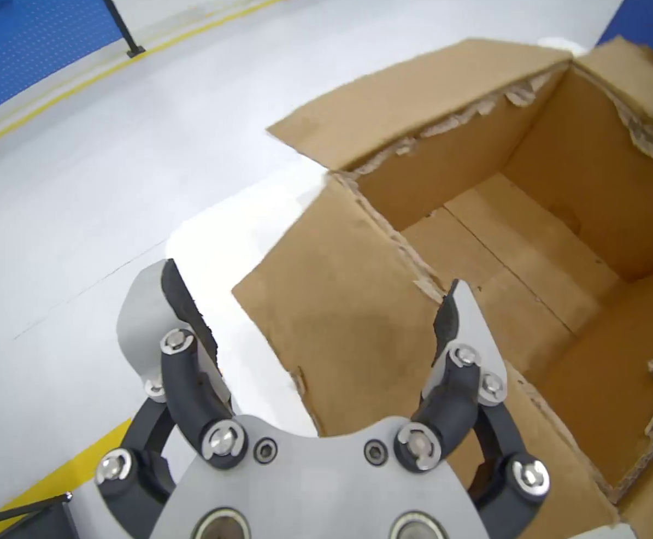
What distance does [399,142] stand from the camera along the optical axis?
198mm

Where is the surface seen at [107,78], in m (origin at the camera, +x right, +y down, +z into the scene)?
(-1.641, -1.434, 1.776)

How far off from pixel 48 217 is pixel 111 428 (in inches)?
45.94

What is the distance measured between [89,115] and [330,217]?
2.354 m

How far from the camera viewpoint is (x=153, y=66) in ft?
5.922

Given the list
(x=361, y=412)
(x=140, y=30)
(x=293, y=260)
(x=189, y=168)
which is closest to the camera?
(x=361, y=412)

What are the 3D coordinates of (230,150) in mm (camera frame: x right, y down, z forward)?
(-515, -644, 1382)

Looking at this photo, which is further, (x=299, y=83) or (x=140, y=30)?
(x=140, y=30)

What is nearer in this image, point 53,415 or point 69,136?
point 53,415

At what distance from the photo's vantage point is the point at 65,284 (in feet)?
3.547

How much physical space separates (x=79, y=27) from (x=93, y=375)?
2.394 metres

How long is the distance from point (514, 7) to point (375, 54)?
61.40 inches

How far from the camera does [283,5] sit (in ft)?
6.990

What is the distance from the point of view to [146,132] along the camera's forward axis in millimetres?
1481

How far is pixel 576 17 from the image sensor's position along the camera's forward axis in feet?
6.688

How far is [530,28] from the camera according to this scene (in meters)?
1.895

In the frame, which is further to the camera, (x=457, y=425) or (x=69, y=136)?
(x=69, y=136)

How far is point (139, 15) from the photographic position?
5.791ft

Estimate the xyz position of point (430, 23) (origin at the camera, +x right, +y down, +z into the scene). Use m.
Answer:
(0.803, -1.889, 1.914)

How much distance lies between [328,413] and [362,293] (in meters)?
0.082

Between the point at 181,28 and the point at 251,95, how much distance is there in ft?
4.101

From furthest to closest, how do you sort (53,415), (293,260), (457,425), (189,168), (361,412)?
(189,168), (53,415), (293,260), (361,412), (457,425)

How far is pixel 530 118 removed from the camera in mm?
292
